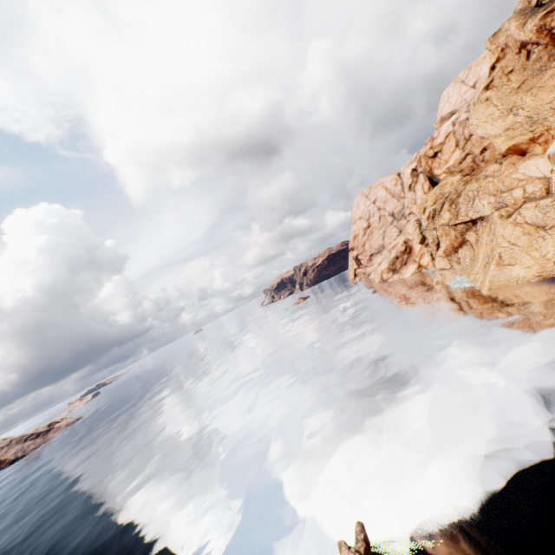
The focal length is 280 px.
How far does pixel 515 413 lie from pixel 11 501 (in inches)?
3086

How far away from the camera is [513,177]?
125 ft

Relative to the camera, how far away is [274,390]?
38.2 meters

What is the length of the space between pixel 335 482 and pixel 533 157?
46446mm

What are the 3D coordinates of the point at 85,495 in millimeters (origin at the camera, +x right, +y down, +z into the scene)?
(-25157, 28564, 36344)

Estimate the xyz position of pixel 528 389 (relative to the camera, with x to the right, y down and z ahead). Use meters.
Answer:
(15.75, 7.04, 17.41)

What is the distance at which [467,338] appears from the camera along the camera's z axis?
26.4m

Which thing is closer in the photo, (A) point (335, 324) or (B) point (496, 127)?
(B) point (496, 127)

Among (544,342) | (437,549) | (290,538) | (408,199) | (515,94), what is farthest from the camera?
(408,199)

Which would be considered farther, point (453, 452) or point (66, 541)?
point (66, 541)

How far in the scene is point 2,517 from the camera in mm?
44812

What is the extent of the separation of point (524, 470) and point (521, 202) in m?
35.3

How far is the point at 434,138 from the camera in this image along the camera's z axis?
61.1 metres

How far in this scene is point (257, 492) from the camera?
67.9 feet

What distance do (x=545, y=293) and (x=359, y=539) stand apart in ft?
93.4

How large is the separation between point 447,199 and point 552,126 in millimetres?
15828

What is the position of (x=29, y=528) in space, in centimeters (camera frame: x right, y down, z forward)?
(-3131, 3175, 3509)

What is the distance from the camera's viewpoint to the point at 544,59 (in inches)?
1213

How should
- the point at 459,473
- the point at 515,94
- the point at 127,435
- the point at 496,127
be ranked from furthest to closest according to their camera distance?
the point at 127,435 > the point at 496,127 > the point at 515,94 > the point at 459,473

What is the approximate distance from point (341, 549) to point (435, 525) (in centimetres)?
461

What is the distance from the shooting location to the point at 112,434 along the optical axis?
199 ft

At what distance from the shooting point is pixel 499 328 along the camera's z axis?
83.5 feet

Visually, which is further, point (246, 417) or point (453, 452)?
point (246, 417)
